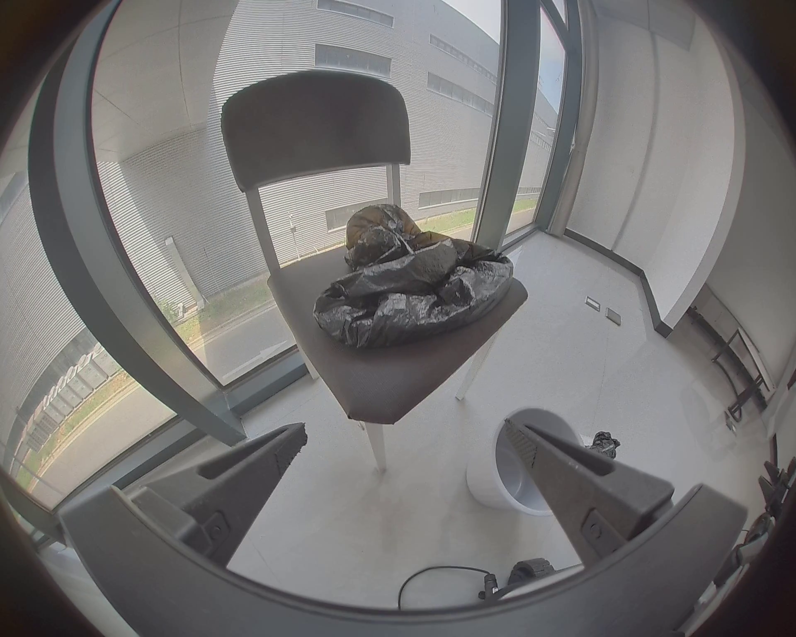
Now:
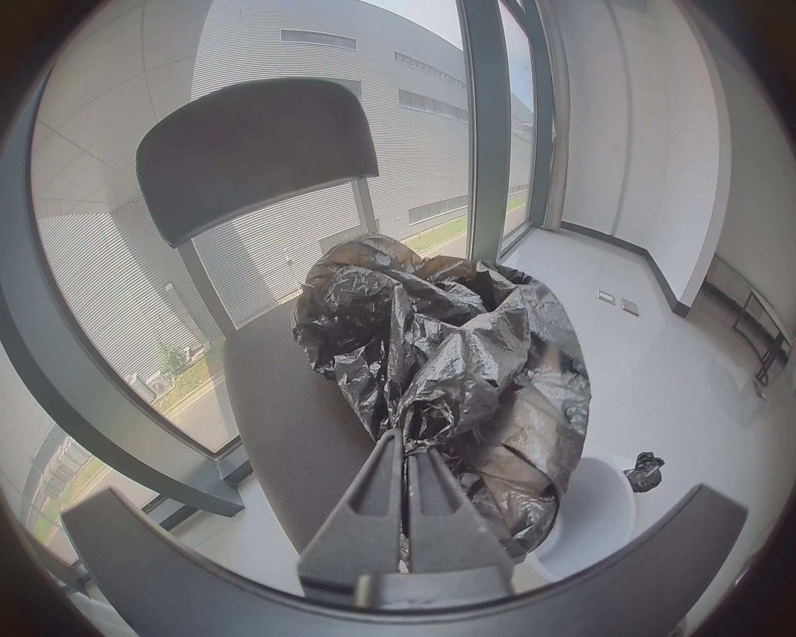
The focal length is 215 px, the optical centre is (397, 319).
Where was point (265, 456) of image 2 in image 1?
[314, 343]
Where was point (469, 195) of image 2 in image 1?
[481, 188]
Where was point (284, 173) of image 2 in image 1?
[339, 151]
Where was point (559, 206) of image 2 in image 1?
[566, 214]
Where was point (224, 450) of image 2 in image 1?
[231, 385]
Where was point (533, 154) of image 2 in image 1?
[549, 161]
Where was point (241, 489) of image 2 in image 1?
[244, 421]
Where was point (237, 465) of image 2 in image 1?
[241, 400]
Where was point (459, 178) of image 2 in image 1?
[474, 173]
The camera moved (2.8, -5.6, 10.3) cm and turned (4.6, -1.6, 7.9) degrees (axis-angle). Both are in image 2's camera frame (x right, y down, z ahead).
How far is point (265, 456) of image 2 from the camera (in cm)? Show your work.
In image 1: (314, 343)
Lens distortion: too large to triangulate
Estimated depth ≈ 14.9 cm
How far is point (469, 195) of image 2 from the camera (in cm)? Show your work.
In image 1: (481, 188)
Lens distortion: too large to triangulate
Estimated depth ≈ 97.0 cm
